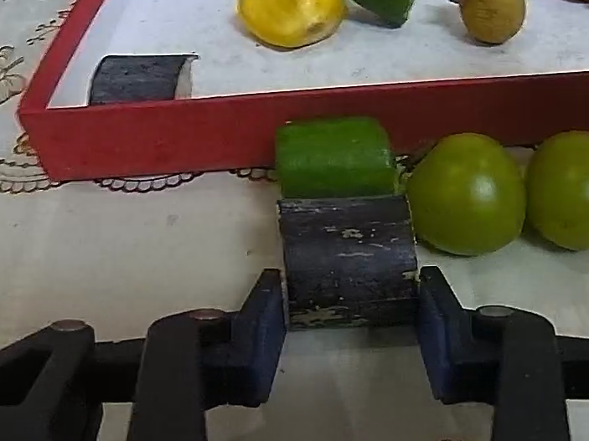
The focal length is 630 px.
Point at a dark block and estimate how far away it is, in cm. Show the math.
Location: (348, 251)
Opposite edges: (284, 264), (416, 259)
Size in the image = √((416 − 284)² + (264 − 259)²) = 132 px
Physical size ≈ 3.0 cm
Depth = focal length × physical size ÷ size in the image = 630 × 3.0 ÷ 132 = 14.3 cm
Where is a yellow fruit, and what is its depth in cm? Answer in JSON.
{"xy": [292, 6], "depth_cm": 26.2}
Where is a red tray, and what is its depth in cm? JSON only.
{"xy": [213, 130], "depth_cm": 20.2}
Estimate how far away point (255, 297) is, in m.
0.125
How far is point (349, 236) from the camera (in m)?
0.145
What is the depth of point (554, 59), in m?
0.259
